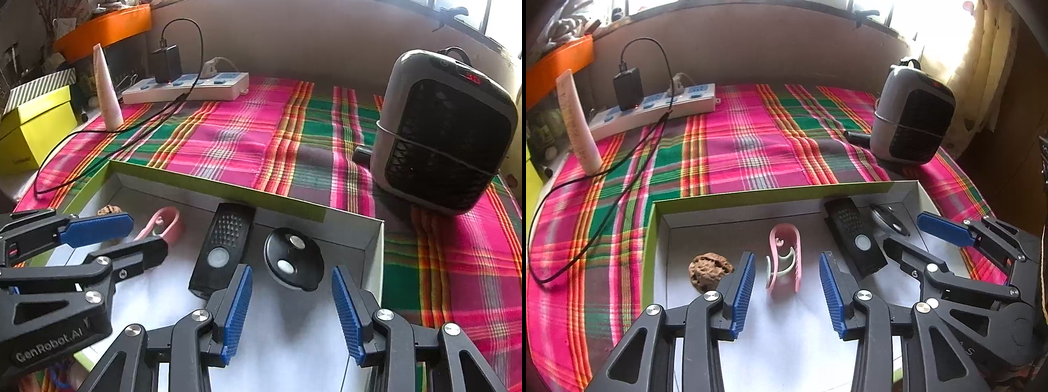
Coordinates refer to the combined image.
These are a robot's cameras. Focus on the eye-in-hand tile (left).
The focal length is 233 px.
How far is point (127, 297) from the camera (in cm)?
12.7
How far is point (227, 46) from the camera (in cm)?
41.8
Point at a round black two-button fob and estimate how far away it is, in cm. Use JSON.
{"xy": [293, 259], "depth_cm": 13.5}
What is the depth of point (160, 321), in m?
0.12
